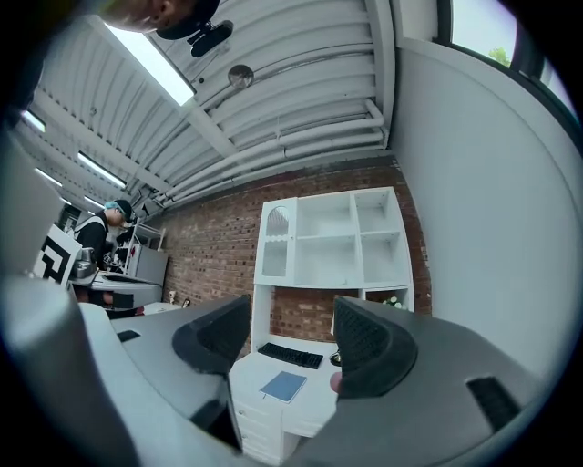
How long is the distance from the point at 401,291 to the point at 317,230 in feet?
2.505

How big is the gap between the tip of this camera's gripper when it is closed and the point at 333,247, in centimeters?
102.5

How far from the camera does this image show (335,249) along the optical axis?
1.058m

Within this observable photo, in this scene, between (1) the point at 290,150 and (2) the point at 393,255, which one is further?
(1) the point at 290,150

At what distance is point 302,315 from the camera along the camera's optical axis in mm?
1023

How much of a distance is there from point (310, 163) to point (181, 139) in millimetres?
1831

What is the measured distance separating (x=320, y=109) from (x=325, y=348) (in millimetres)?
2180

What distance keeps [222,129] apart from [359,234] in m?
1.904

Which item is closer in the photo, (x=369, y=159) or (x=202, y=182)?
(x=369, y=159)

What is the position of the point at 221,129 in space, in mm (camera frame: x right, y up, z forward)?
(-870, 1269, 1373)

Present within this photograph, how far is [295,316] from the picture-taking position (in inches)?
40.75

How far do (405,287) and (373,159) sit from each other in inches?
52.25

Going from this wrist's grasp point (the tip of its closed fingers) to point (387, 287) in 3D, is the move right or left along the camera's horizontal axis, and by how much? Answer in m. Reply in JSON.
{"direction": "right", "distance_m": 0.545}

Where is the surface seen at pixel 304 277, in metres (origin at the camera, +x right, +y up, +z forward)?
(0.101, -0.367, 1.051)

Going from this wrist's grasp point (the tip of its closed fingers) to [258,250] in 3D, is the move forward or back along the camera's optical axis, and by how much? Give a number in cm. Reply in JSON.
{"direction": "forward", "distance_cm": 89.0}

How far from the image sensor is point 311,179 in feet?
4.789

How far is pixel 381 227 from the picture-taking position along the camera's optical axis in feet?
3.252

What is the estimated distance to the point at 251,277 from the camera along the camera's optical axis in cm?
129.7

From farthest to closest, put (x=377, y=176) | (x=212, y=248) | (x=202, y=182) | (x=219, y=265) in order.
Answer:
(x=202, y=182)
(x=212, y=248)
(x=219, y=265)
(x=377, y=176)

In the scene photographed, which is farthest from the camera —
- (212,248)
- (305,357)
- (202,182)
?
(202,182)

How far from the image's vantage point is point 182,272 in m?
1.708

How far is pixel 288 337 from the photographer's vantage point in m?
0.991

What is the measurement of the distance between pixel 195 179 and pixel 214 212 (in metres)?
0.551

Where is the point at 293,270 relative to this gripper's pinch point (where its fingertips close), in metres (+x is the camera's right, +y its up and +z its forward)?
(0.019, -0.196, 0.748)

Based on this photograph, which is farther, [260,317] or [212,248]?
[212,248]

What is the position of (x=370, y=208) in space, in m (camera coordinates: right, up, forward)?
(0.663, 0.192, 1.066)

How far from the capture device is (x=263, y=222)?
1.069 meters
